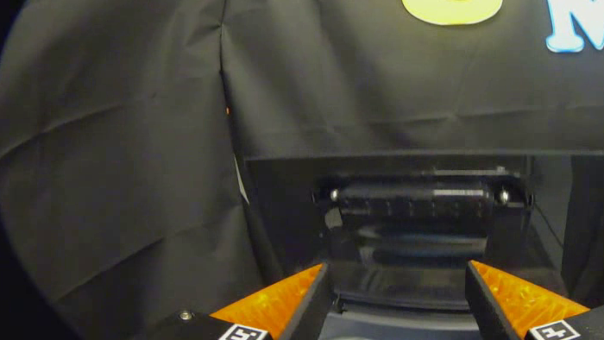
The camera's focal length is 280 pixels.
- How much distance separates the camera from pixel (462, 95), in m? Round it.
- Approximately 0.60 m.
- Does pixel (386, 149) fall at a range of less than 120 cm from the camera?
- Yep.
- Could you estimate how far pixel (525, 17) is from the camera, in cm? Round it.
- Roughly 45 cm.
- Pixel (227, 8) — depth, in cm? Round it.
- 67 cm from the camera.
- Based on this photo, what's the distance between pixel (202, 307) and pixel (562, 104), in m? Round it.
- The distance is about 1.16 m.
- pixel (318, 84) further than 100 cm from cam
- Nope.
